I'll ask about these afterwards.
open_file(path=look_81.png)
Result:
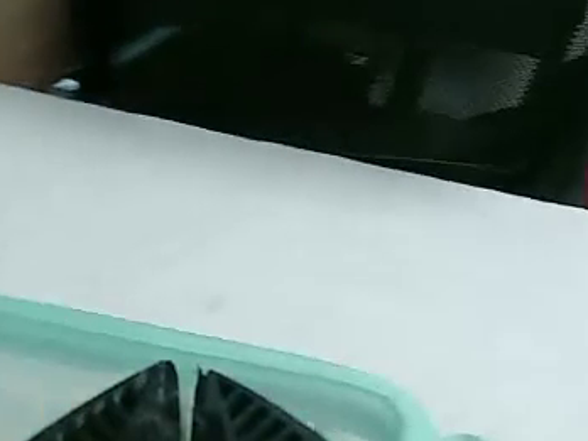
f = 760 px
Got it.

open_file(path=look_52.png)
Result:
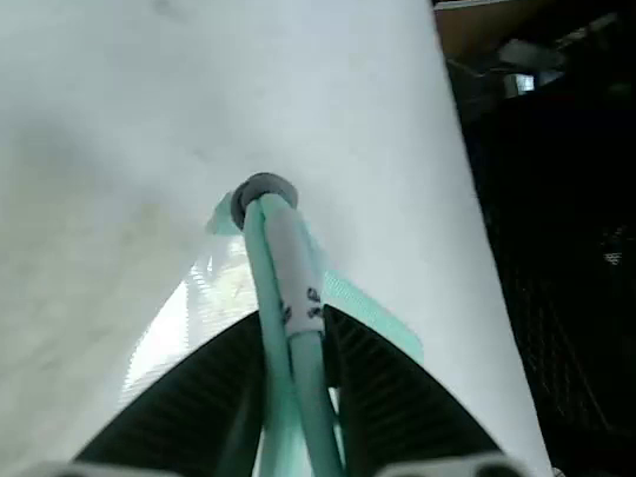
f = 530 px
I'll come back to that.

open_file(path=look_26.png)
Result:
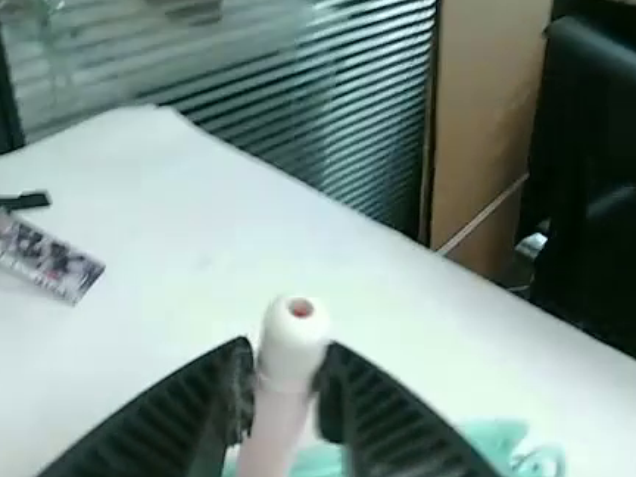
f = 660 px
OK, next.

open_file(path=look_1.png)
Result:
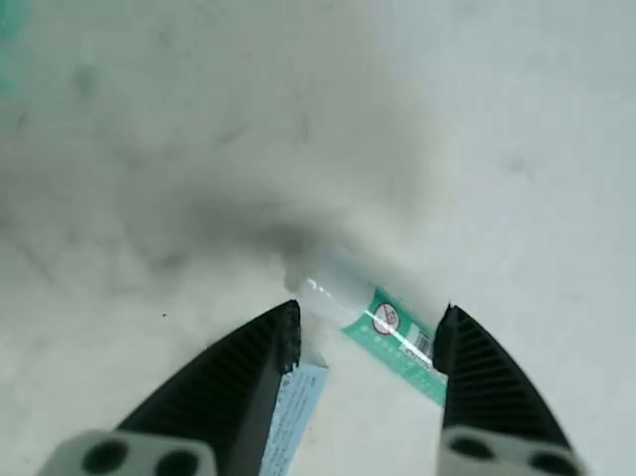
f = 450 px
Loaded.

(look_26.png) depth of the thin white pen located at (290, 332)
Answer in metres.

About 0.126 m.

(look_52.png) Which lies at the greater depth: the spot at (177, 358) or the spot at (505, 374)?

The spot at (505, 374) is further.

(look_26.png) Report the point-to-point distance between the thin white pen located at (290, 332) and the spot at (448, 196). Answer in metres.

About 1.152 m, straight-line.

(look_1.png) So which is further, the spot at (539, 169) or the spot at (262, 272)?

Probably the spot at (539, 169).

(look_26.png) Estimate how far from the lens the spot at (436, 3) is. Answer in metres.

About 1.036 m from the camera.

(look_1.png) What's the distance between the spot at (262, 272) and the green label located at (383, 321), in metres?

It's about 0.044 m.

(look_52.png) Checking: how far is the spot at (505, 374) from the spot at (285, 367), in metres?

About 0.342 m, straight-line.

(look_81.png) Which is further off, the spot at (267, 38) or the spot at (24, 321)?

The spot at (267, 38) is the farther one.

